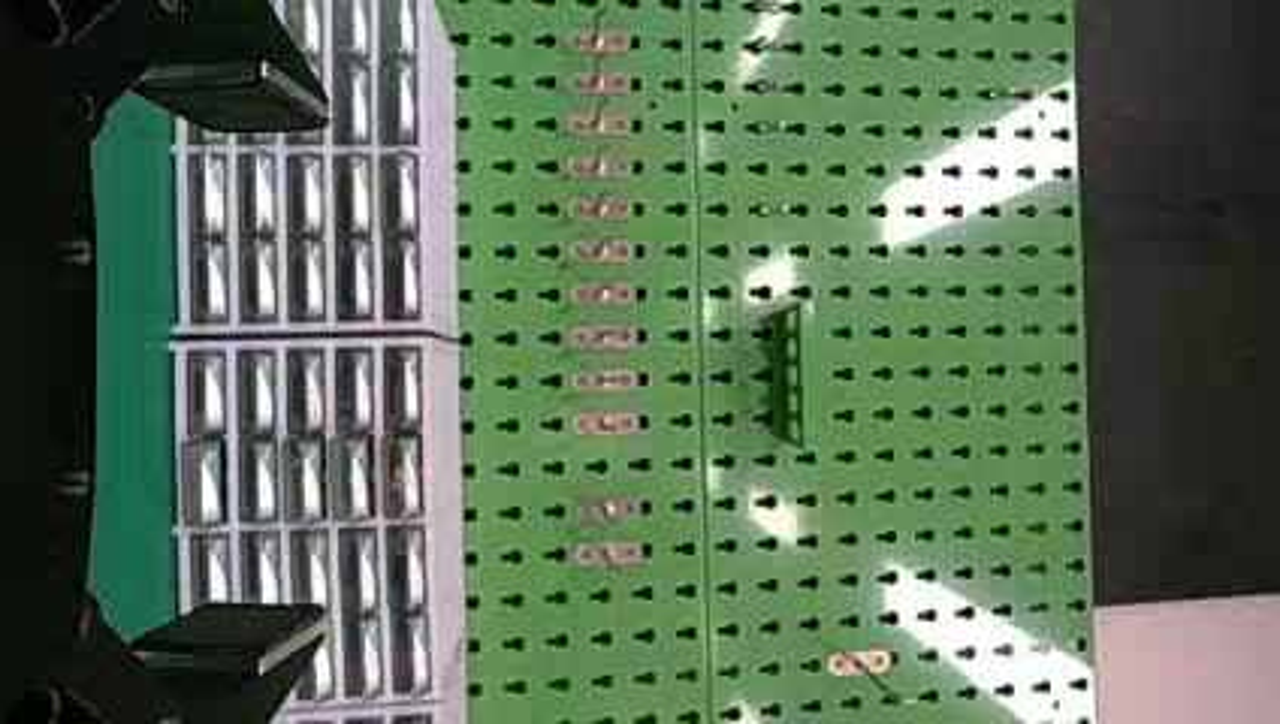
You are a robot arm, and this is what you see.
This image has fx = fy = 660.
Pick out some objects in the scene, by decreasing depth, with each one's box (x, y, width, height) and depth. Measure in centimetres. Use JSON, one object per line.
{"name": "green pegboard", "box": [441, 0, 652, 724], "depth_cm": 77.2}
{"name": "green tool holder", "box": [715, 302, 97, 144], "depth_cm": 76.0}

